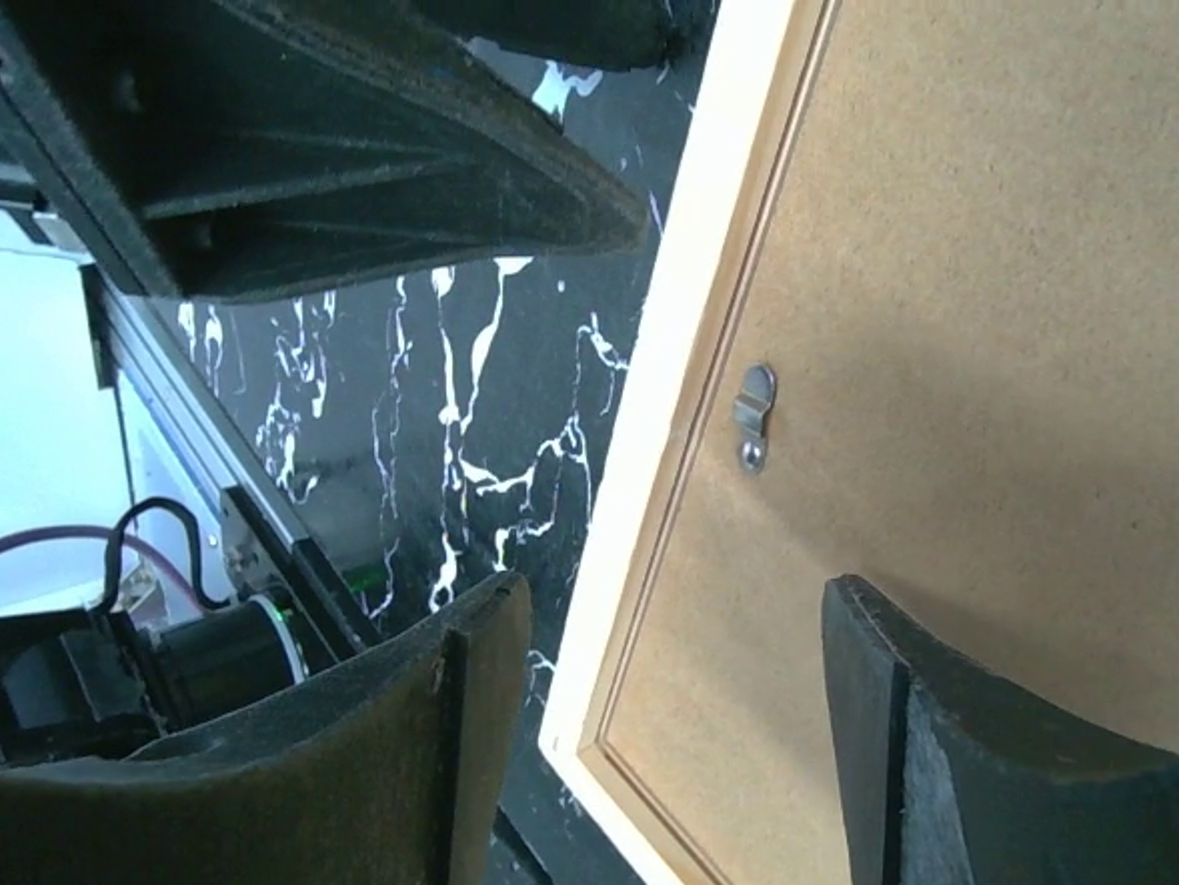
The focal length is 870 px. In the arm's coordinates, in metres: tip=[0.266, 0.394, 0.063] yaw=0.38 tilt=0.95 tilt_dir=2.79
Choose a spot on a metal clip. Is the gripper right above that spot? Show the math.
Metal clip: at (753, 417)
Where the gripper would land: (796, 543)
Error right in the image ≈ -0.009 m
Error up in the image ≈ 0.024 m
Image right, in the arm's axes = (cos(yaw), sin(yaw)) = (cos(0.38), sin(0.38)) = (0.929, 0.371)
Image up, in the arm's axes = (-sin(yaw), cos(yaw)) = (-0.371, 0.929)
Move = error right * image right + error up * image up = -0.009 * (0.929, 0.371) + 0.024 * (-0.371, 0.929) = (-0.017, 0.019) m
Goal = tip + move = (0.266, 0.394) + (-0.017, 0.019) = (0.249, 0.413) m
Length of the move = sqrt((-0.017)^2 + 0.019^2) = 0.025 m
Lined up (within 0.02 m)? 0.025 >= 0.02, so no
